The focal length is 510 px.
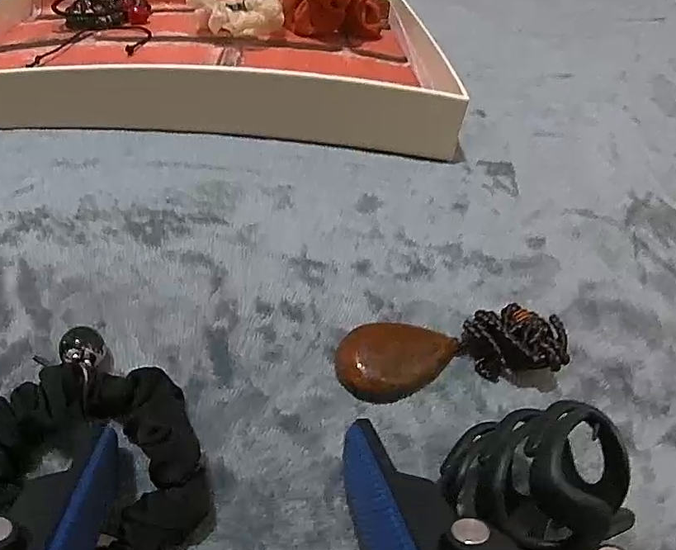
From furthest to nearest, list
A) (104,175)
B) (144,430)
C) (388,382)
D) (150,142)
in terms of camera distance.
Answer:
(150,142), (104,175), (388,382), (144,430)

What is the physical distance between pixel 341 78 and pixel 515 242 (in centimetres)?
10.0

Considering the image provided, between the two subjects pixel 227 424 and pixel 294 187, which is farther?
pixel 294 187

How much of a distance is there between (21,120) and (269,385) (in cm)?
18.8

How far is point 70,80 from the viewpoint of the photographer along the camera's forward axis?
200mm

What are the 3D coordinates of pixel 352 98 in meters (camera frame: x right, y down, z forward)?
(0.009, -0.077, 0.218)

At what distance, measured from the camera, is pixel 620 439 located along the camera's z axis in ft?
0.336

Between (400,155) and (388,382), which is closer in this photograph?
(388,382)

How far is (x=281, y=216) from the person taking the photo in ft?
0.630

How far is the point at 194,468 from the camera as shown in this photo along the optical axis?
0.368 ft

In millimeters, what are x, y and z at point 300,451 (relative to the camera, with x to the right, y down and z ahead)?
(-9, 47, 131)

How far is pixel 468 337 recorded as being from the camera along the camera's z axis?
0.520 ft

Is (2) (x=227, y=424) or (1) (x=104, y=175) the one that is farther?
(1) (x=104, y=175)

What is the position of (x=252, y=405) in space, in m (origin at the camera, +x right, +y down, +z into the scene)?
(-0.023, 0.036, 0.137)

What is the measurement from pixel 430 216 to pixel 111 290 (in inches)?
5.00

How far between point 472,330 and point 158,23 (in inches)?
13.09

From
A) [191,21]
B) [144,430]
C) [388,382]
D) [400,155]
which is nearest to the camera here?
[144,430]

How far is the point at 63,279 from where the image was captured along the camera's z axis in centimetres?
15.0

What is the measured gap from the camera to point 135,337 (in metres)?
0.142

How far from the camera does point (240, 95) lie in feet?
0.703

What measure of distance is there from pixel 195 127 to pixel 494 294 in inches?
5.90

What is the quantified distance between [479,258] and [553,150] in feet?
0.388

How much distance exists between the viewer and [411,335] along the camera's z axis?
0.157m
